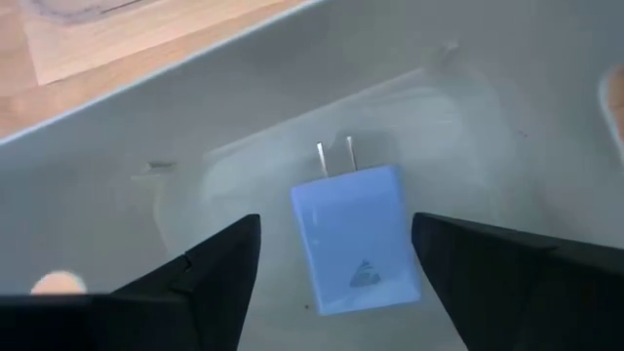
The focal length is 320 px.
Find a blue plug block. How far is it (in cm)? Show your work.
Position in the image: (347, 205)
Edge pixels: (342, 174), (369, 307)
Apparent size = sqrt((369 - 342)^2 + (307 - 174)^2) = 136 px
True size: about 5.4 cm
Distance from the camera = focal length * true size / apparent size = 320 * 5.4 / 136 = 12.7 cm
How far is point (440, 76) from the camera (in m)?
0.148
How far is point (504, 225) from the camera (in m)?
0.144
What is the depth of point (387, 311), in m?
0.152
